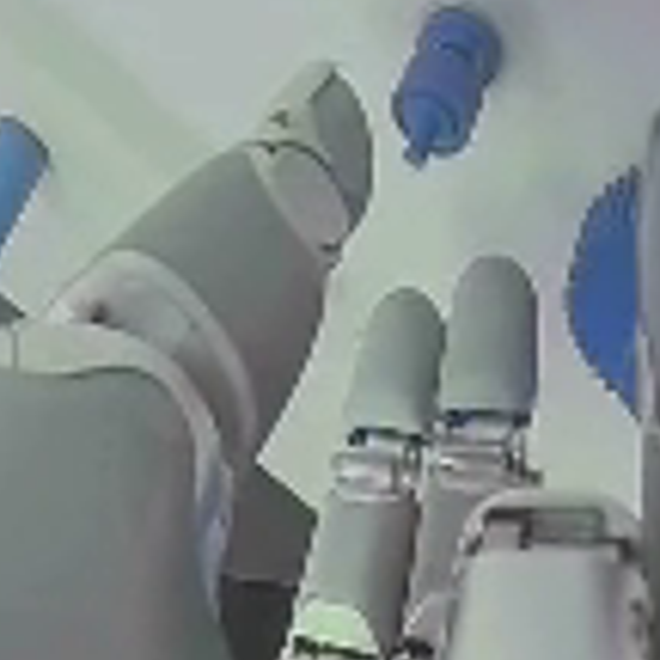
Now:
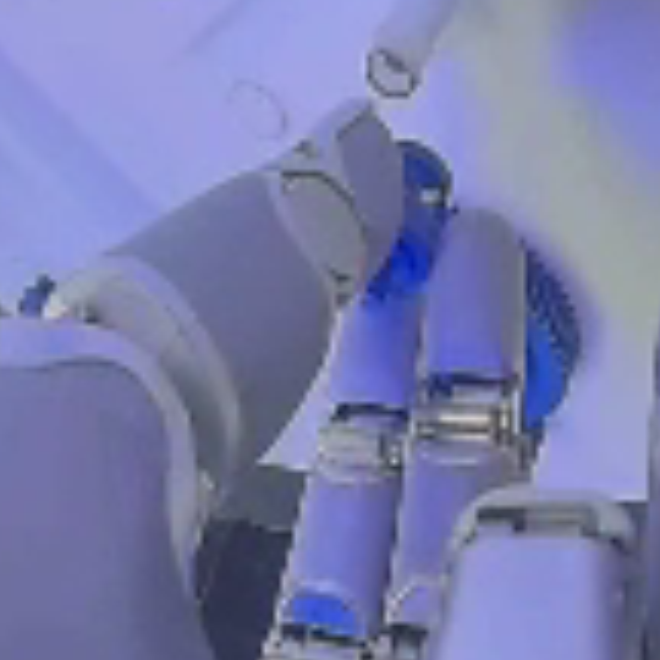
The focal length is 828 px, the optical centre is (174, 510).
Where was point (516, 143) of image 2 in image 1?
out of view
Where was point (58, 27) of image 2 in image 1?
out of view
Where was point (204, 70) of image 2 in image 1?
out of view
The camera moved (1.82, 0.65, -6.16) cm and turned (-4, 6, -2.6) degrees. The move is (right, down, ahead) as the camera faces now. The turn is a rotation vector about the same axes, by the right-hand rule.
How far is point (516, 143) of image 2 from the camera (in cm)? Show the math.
In image 1: out of view, so can't triangulate
Estimated depth ~ 14.8 cm
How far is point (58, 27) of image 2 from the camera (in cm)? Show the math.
In image 1: out of view, so can't triangulate
Estimated depth ~ 19.6 cm
